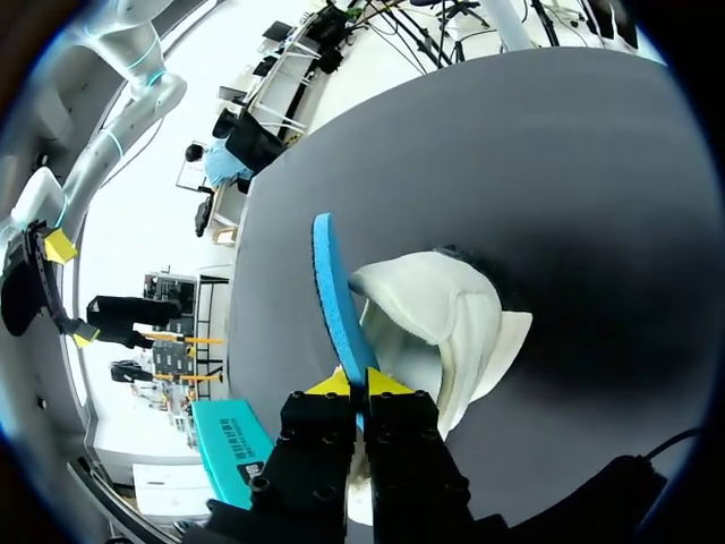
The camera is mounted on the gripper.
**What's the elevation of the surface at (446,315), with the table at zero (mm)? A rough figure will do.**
100 millimetres

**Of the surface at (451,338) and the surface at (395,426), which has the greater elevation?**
the surface at (395,426)

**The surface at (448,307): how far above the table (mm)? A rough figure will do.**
99 millimetres

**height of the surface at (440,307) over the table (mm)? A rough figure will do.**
103 millimetres

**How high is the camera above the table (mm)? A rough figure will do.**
188 millimetres

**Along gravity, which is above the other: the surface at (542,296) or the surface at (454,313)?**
the surface at (454,313)

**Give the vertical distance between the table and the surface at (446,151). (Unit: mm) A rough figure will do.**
0 millimetres

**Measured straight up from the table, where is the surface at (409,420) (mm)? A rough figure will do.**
122 millimetres

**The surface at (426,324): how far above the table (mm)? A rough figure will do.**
108 millimetres

